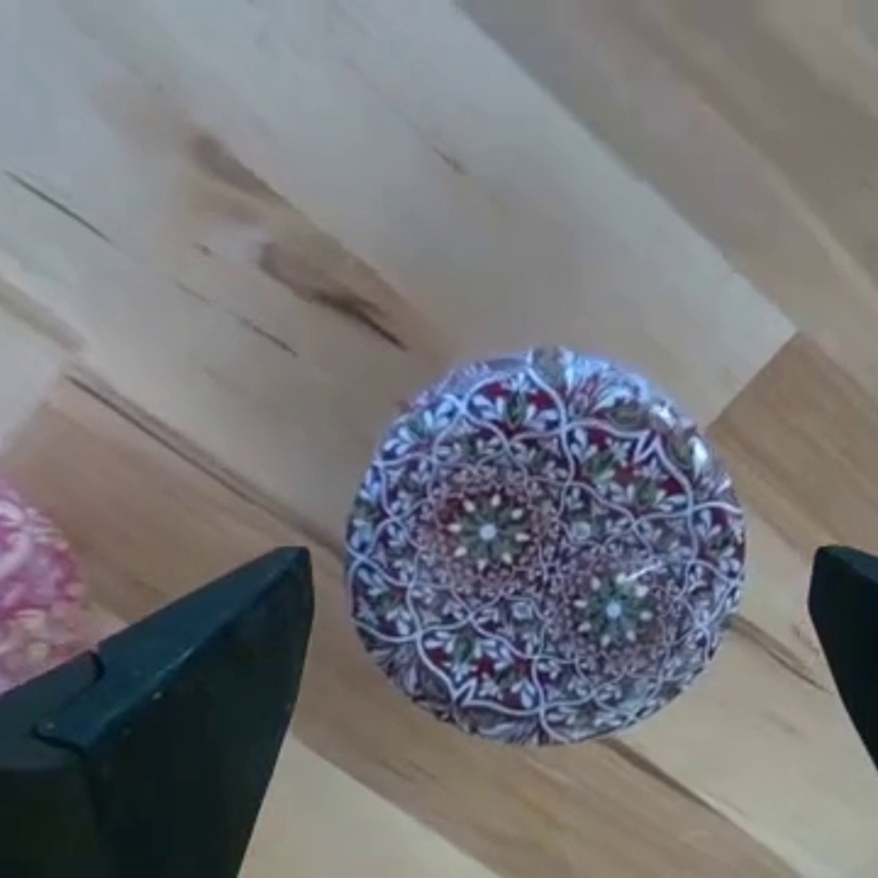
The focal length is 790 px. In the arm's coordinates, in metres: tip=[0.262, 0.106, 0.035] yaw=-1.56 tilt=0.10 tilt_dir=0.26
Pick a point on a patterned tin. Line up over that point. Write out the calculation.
Patterned tin: at (542, 542)
Where the gripper would land: (576, 551)
Gap right in the picture ≈ -0.005 m
Gap up in the picture ≈ 0.002 m
Picture right, in the arm's axes = (cos(yaw), sin(yaw)) = (cos(-1.56), sin(-1.56)) = (0.011, -1.000)
Picture up, in the arm's axes = (-sin(yaw), cos(yaw)) = (1.000, 0.011)
Move = gap right × picture right + gap up × picture up = -0.005 × (0.011, -1.000) + 0.002 × (1.000, 0.011) = (0.002, 0.005) m
New position = tip + move = (0.262, 0.106) + (0.002, 0.005) = (0.264, 0.111) m
Length of the move = √(0.002² + 0.005²) = 0.005 m
Lined up before the move (within 0.02 m)? 0.005 < 0.02, so yes
